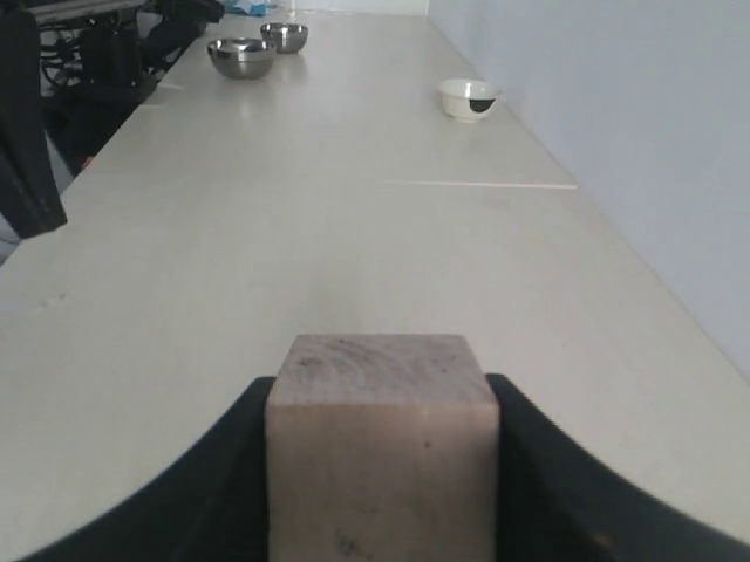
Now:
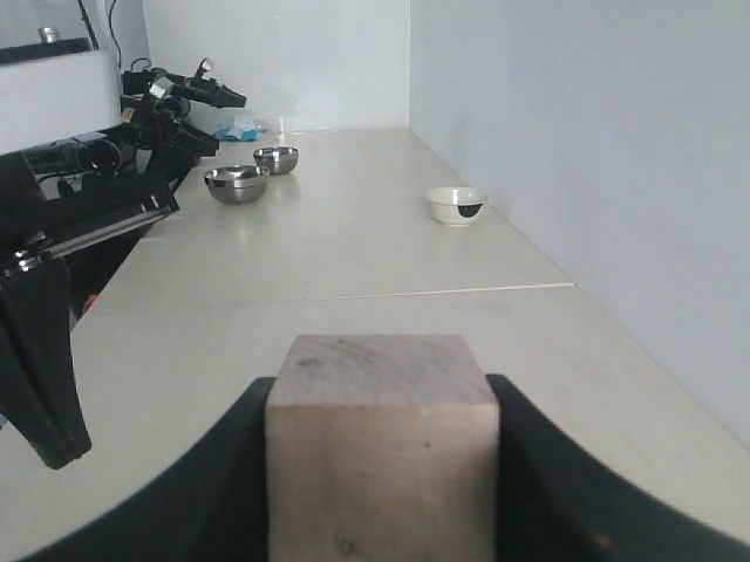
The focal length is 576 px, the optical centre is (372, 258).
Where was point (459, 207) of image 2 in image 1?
[471, 101]
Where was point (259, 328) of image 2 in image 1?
[257, 203]
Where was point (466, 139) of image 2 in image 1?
[487, 30]
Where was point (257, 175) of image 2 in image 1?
[263, 49]
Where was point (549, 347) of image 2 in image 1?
[543, 244]
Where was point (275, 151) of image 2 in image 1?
[284, 27]
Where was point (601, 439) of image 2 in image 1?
[582, 331]
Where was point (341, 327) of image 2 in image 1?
[339, 209]
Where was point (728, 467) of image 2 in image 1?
[701, 366]
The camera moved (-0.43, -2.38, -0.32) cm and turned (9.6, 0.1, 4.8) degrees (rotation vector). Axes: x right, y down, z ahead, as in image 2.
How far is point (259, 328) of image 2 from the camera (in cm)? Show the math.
Same point in image 1: (257, 203)
Lens distortion: small
Without the rotation = (257, 203) rotated by (-9.6, -0.1, -4.8) degrees = (256, 310)
Shift in y = 310 - 328 = -18 px
Pixels from centre = 310 - 258 = 52 px
Depth = (focal length × move down - pixels from centre × move ahead) / shift = (576 × (-2.38) - 52 × (-0.32)) / (-18) = (-1370.88 - (-16.64)) / (-18) = -1354.24 / (-18) = 75.2 cm
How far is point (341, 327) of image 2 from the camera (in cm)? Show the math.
Same point in image 1: (339, 209)
Lens distortion: small
Without the rotation = (339, 209) rotated by (-9.6, -0.1, -4.8) degrees = (338, 309)
Shift in y = 309 - 327 = -18 px
Pixels from centre = 309 - 258 = 51 px
Depth = (focal length × move down - pixels from centre × move ahead) / shift = (576 × (-2.38) - 51 × (-0.32)) / (-18) = (-1370.88 - (-16.32)) / (-18) = -1354.56 / (-18) = 75.3 cm
